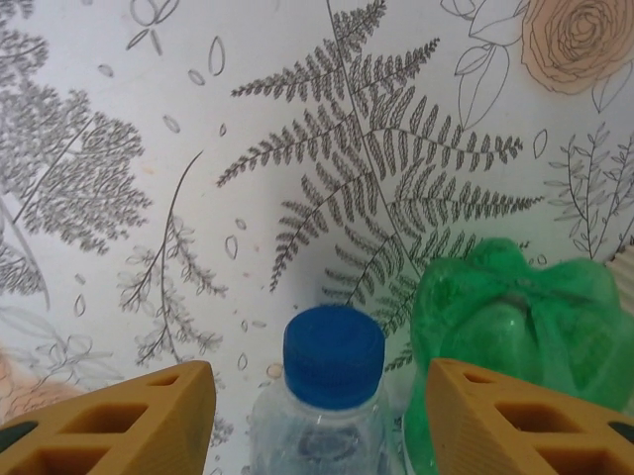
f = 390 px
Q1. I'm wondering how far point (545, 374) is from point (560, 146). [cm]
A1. Around 7.6 cm.

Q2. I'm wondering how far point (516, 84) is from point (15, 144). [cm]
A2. Around 15.2 cm.

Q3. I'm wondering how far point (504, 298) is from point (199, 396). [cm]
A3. Around 8.3 cm.

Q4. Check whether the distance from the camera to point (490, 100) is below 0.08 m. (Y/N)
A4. N.

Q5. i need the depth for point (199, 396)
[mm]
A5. Approximately 84 mm.

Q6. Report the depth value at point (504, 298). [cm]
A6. Looks like 10.9 cm.

